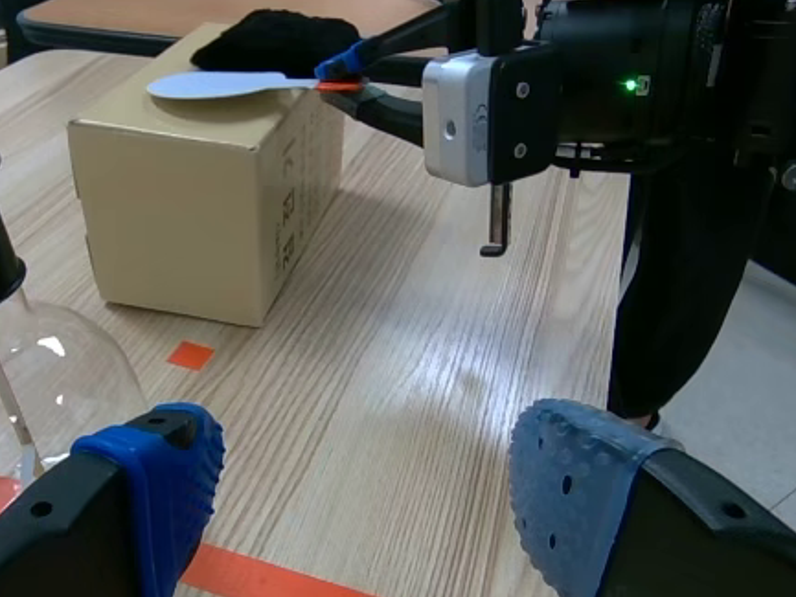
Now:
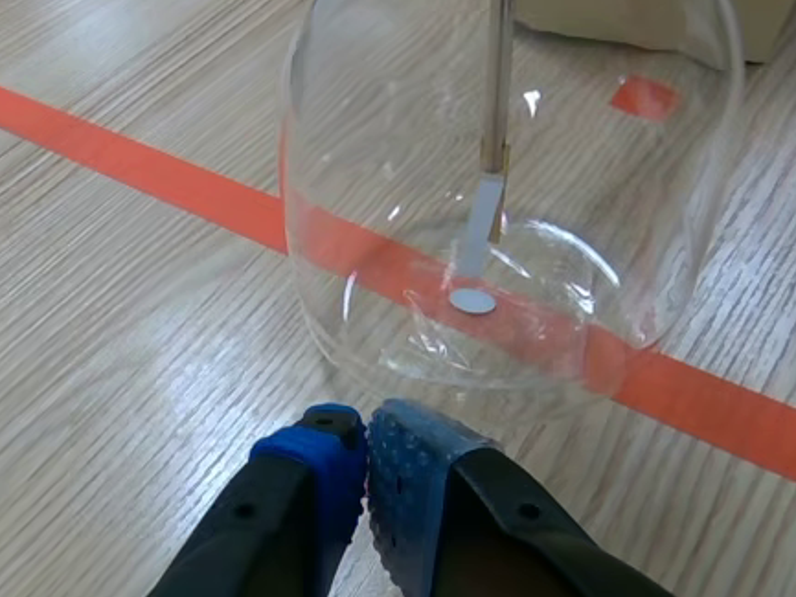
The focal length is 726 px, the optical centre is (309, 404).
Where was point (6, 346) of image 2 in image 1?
out of view
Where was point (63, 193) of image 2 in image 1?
out of view
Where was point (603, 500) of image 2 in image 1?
out of view
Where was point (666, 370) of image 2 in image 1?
hidden
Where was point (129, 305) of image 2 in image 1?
out of view
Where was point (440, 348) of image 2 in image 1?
hidden
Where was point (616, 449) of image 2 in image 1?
hidden
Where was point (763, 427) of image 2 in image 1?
[219, 568]
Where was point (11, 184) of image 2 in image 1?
out of view
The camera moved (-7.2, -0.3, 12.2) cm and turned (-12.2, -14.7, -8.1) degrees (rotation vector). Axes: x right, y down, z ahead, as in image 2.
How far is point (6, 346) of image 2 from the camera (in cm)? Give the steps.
In image 1: out of view, so can't triangulate
Depth: about 20.8 cm
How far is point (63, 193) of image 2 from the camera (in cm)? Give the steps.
In image 1: out of view, so can't triangulate
Depth: about 24.5 cm
